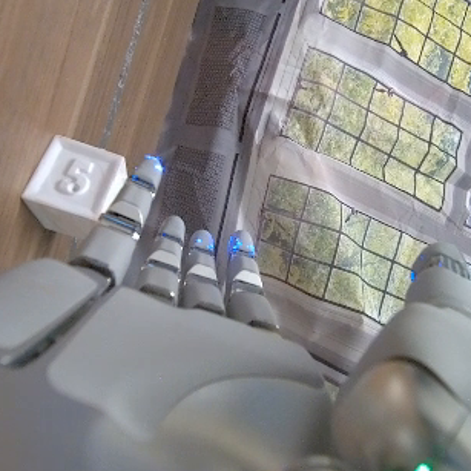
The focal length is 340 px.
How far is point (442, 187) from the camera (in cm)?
65.7
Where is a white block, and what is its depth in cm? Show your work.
Position in the image: (77, 180)
Opposite edges: (50, 230), (95, 147)
Span in pixels = √((95 - 50)² + (230 - 147)²) = 94 px
True span ≈ 7.1 cm
Depth = focal length · true span / span in pixels = 340 · 7.1 / 94 = 25.7 cm
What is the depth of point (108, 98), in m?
0.339
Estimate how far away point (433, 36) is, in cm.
65.0
